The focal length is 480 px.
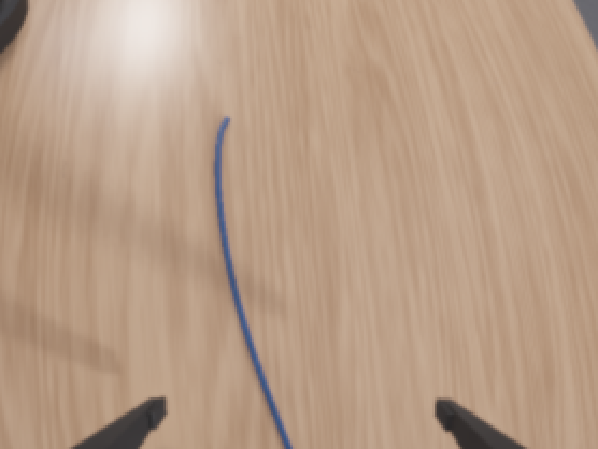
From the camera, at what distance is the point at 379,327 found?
0.671 feet

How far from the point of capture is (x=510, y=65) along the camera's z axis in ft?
0.98

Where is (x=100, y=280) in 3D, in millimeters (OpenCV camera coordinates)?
(-79, 21, 178)

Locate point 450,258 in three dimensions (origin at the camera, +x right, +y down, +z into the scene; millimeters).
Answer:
(75, 16, 228)

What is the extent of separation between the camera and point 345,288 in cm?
20.6

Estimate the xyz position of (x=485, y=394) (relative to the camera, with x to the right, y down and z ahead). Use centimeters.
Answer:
(9.0, 8.0, 20.8)

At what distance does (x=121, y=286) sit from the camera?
17.9cm

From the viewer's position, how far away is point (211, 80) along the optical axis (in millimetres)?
224

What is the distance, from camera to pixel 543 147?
0.28 meters

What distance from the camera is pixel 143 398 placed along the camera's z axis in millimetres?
167

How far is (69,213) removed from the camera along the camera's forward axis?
0.18 meters

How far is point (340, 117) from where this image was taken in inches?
9.36
